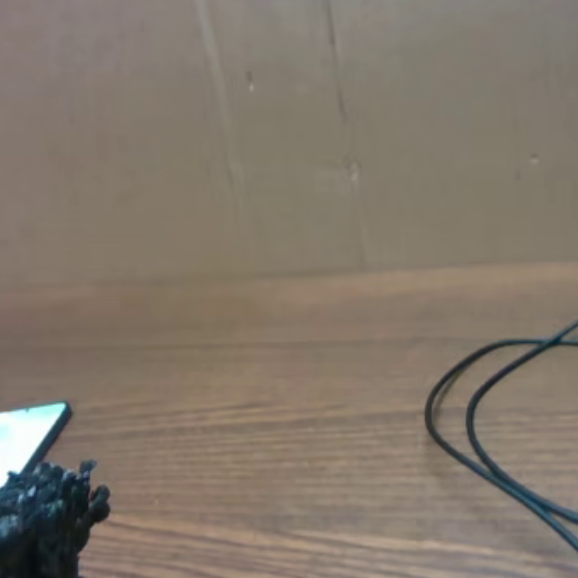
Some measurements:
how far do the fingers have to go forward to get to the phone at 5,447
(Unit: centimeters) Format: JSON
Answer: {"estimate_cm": 25.8}
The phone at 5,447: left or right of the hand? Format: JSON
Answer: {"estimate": "left"}
